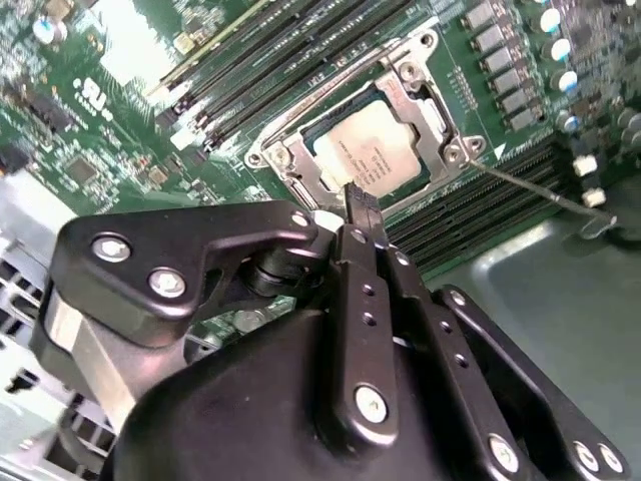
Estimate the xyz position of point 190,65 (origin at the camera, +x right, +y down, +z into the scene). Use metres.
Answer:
(-0.055, -0.074, 0.168)

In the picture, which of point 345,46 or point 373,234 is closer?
point 373,234

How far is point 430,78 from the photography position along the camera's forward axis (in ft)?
0.569

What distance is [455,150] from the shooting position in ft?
0.620

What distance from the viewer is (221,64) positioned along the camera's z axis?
16.8 centimetres

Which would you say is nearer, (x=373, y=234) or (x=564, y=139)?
(x=373, y=234)

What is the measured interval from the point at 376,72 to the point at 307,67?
0.030 metres

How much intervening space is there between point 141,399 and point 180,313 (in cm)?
1.6

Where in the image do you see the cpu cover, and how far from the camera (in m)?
(433, 128), 0.180 m

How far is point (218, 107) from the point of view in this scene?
6.99 inches

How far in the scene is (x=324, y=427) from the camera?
0.205 ft

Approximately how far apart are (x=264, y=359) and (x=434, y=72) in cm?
15.5

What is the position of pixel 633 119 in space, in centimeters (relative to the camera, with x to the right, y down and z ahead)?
(14.7, -5.5, 18.3)

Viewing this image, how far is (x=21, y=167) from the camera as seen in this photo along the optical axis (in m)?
0.187

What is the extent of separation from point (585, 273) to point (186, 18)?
0.213 meters

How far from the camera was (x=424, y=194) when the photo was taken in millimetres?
206

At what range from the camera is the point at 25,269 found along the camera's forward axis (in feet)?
0.743
